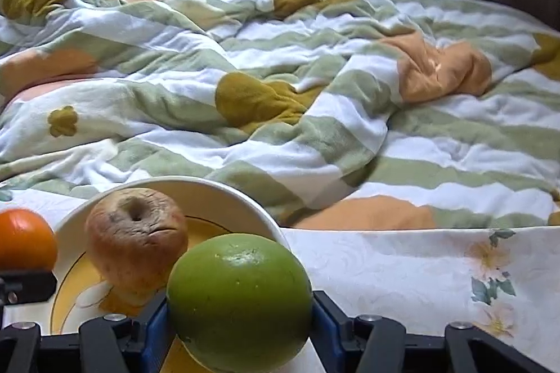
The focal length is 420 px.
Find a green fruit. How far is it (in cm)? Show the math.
Location: (238, 293)
Opposite edges: (168, 305), (311, 305)
Size in pixels = 311 - 168 = 143 px
Real size ≈ 4.2 cm
Depth = focal length * real size / size in pixels = 420 * 4.2 / 143 = 12.3 cm
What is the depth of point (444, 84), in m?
0.662
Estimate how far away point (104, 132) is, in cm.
71.0
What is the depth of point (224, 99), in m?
0.669
